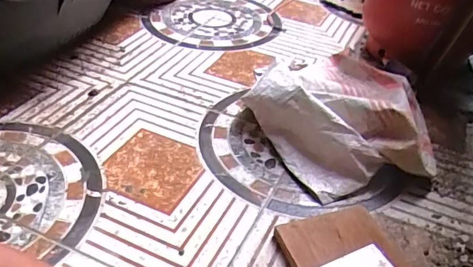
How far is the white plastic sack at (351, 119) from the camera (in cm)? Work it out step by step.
Edge pixels: (263, 133), (414, 94)
Actual span ≈ 28.7 cm
Apparent span = √((414 − 263)² + (133 − 94)²) = 156 px
Focal length ≈ 440 px
Depth = focal length × actual span ÷ apparent span = 440 × 28.7 ÷ 156 = 80.9 cm
